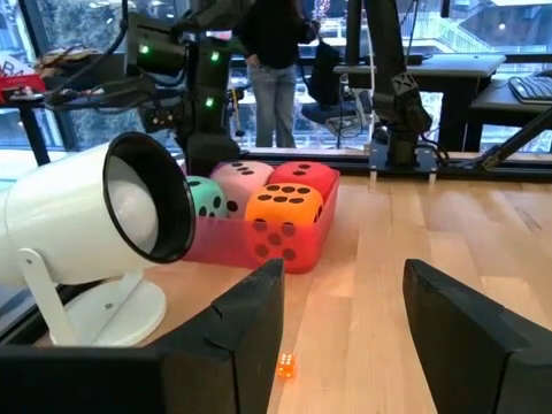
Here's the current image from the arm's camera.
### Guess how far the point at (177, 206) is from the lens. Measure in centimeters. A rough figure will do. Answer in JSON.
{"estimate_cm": 38}

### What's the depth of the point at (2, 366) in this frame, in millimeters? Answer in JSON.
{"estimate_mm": 38}

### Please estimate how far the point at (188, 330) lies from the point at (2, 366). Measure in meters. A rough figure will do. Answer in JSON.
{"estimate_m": 0.03}

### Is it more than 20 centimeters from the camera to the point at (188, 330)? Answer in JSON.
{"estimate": false}

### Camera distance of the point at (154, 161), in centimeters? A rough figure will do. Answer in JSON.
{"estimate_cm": 36}

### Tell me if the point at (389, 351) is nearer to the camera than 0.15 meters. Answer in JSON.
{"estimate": false}

